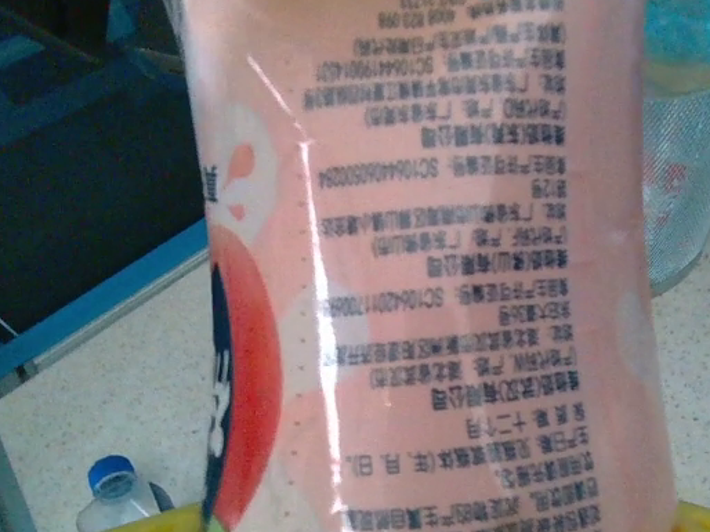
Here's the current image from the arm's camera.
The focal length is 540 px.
**Question:** Say the bin at (699, 156) is blown leftward. Does it drift toward the middle or the edge of the image?
**Answer:** the middle

**Question:** Sharing only one half of the picture, left or right, which half would mostly leave out the bin at (699, 156)?
**Answer:** left

